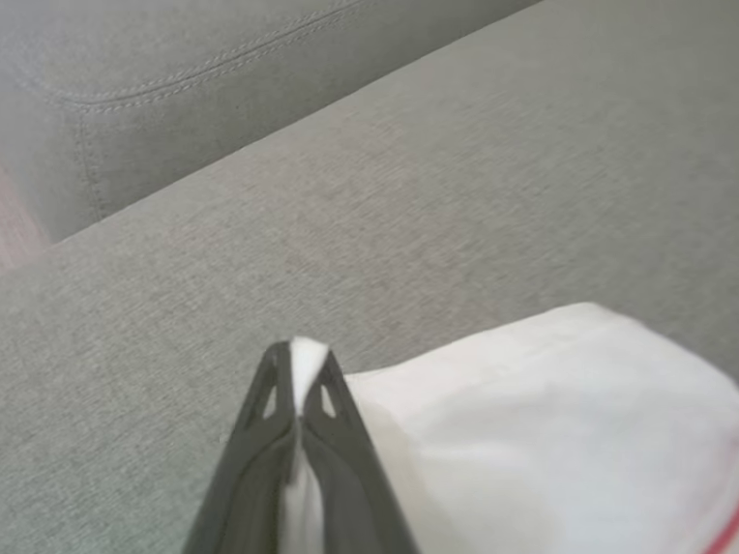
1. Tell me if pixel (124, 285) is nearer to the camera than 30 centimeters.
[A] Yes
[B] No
[A]
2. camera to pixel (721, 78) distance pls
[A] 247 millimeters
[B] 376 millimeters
[A]
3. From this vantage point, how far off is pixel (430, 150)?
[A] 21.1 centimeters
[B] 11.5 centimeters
[A]
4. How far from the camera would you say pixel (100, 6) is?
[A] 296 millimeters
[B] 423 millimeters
[A]
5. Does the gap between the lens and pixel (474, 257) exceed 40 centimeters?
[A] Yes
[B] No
[B]
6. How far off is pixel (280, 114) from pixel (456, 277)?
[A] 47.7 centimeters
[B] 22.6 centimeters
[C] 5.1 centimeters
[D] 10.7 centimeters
[B]
